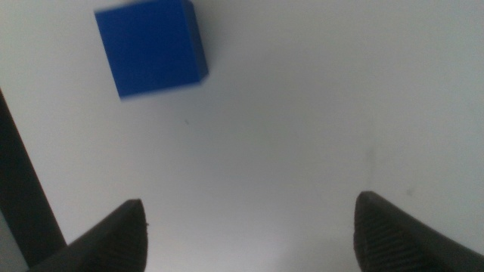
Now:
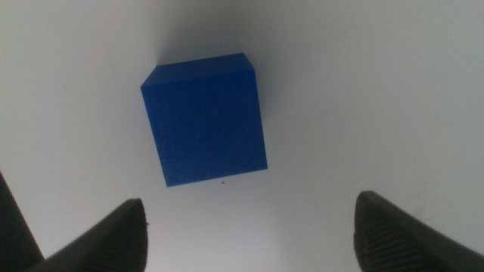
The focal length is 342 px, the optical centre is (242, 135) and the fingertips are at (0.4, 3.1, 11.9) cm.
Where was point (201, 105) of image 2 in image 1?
[141, 26]
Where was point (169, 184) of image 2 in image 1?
[121, 94]
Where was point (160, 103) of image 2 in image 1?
[110, 25]
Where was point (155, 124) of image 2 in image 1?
[106, 40]
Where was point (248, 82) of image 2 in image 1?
[182, 10]
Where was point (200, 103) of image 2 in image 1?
[140, 25]
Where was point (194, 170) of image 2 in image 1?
[139, 81]
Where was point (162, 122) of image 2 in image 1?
[112, 40]
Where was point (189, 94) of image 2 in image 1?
[131, 17]
